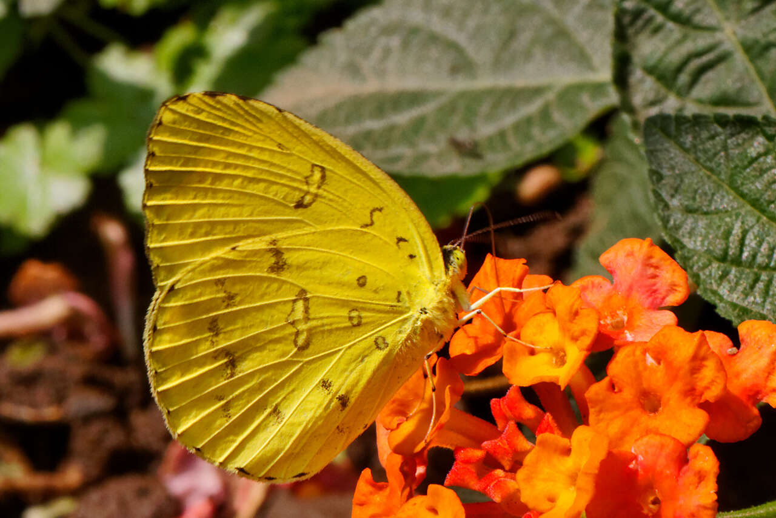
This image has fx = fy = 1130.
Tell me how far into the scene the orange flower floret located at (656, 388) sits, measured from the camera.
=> ~6.4 centimetres
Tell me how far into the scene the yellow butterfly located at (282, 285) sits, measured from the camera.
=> ~8.0 centimetres
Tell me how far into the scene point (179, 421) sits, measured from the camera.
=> ~7.7 centimetres
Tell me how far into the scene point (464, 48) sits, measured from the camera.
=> ~10.1 centimetres
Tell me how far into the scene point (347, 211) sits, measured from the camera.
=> ~7.9 centimetres
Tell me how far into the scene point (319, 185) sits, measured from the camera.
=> ~7.9 centimetres
